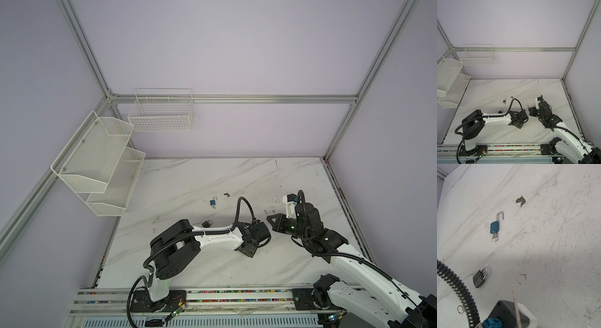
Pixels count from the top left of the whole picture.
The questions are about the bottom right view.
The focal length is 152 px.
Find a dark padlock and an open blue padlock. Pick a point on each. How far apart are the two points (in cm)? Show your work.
Dark padlock: at (479, 278), depth ≈ 37.0 cm
Open blue padlock: at (494, 227), depth ≈ 38.1 cm
Offset across the image ≈ 12.1 cm
Depth offset = 38.1 − 37.0 = 1.1 cm
Total distance = √(offset across the image² + depth offset²) = √(12.1² + 1.1²) = 12.1 cm
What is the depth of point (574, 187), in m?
0.27
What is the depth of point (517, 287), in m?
0.30
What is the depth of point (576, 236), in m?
0.25
